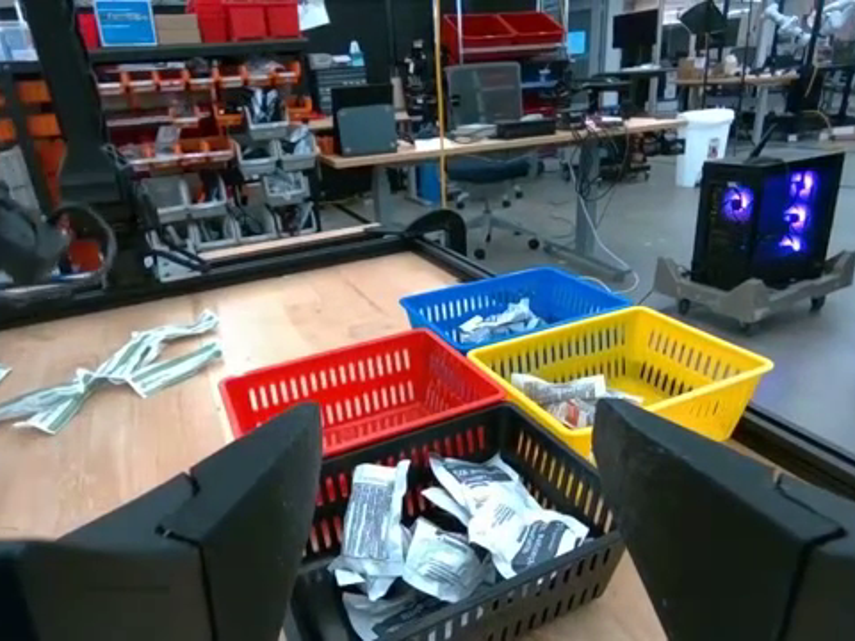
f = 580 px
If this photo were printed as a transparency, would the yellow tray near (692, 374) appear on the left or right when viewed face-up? right
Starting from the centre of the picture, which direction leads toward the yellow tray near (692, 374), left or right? right
